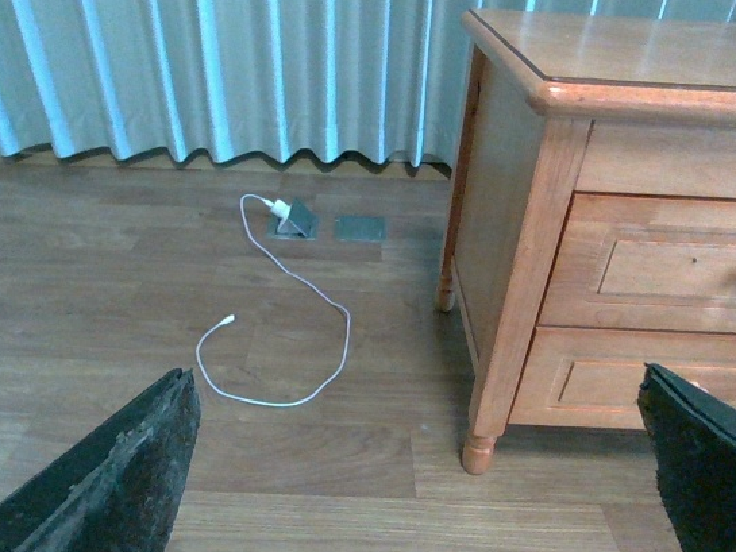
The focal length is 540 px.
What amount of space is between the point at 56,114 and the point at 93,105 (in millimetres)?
103

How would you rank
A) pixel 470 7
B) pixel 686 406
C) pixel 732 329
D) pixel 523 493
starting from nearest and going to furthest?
pixel 686 406 → pixel 732 329 → pixel 523 493 → pixel 470 7

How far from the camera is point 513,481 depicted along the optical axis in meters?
0.71

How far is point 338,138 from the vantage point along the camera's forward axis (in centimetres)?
156.1

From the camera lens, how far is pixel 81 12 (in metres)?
1.30

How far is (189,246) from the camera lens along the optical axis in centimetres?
120.6

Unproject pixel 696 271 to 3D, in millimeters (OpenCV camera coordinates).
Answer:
(315, -4, 519)

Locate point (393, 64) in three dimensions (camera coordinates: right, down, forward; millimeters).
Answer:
(69, -570, 1453)

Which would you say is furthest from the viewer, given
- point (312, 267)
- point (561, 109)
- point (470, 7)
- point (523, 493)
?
point (470, 7)

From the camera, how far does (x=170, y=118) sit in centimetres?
146.2

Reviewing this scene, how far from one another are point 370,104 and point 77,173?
0.86 metres

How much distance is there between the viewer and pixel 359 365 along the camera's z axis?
898 millimetres

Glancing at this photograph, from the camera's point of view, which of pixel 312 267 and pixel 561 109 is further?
pixel 312 267

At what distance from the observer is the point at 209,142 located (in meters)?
1.54

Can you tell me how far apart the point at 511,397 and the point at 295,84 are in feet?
3.76

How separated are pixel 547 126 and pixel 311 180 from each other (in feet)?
3.79

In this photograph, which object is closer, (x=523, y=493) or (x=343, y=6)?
(x=523, y=493)

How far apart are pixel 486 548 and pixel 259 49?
4.172 feet

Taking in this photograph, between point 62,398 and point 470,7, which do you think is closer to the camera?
point 62,398

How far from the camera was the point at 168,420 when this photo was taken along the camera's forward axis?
8.8 cm

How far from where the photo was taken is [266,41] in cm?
137.9

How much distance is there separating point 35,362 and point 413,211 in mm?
900

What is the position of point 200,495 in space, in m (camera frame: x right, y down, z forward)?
(-0.214, 0.281, 0.677)
